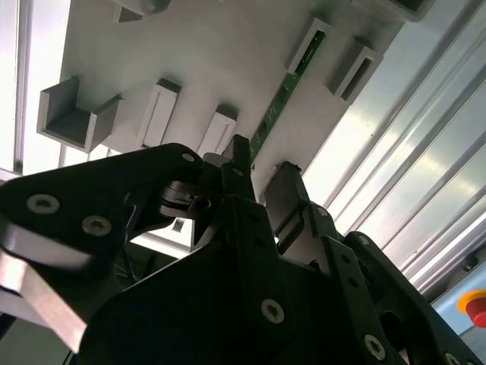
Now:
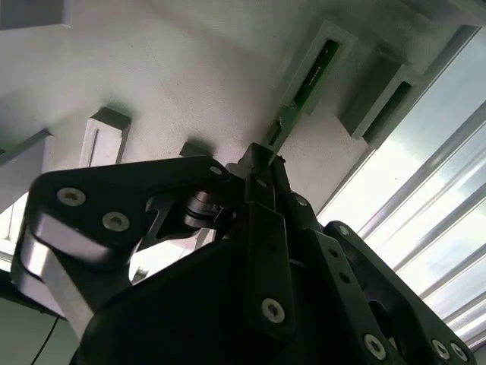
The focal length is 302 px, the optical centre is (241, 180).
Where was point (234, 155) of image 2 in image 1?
[252, 115]
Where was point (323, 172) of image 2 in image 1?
[315, 126]
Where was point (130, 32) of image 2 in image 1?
[185, 25]
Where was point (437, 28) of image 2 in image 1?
[389, 23]
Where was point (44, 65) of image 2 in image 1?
[124, 48]
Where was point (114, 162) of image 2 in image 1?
[167, 118]
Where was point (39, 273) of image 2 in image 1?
on the gripper
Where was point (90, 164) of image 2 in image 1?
[151, 120]
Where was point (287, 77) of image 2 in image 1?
[290, 57]
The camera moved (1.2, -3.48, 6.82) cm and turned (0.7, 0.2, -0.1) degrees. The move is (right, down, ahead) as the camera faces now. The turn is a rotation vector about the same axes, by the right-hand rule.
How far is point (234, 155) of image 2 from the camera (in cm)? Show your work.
Match in image 1: (252, 115)
Lens distortion: small
With the camera's turn undone = (252, 115) rotated by (-0.7, -0.2, 0.1) degrees = (251, 119)
Disparity in y = 119 - 155 = -36 px
Pixels from centre = 119 - 180 = -61 px
Depth = (focal length * move down - pixels from centre * move ahead) / disparity = (302 * (-3.48) - (-61) * 6.82) / (-36) = (-1050.96 - (-416.02)) / (-36) = -634.94 / (-36) = 17.6 cm
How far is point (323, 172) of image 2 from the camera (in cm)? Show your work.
Match in image 1: (315, 126)
Lens distortion: small
With the camera's turn undone = (315, 126) rotated by (-0.7, -0.2, 0.1) degrees = (314, 130)
Disparity in y = 130 - 172 = -42 px
Pixels from centre = 130 - 180 = -50 px
Depth = (focal length * move down - pixels from centre * move ahead) / disparity = (302 * (-3.48) - (-50) * 6.82) / (-42) = (-1050.96 - (-341)) / (-42) = -709.96 / (-42) = 16.9 cm
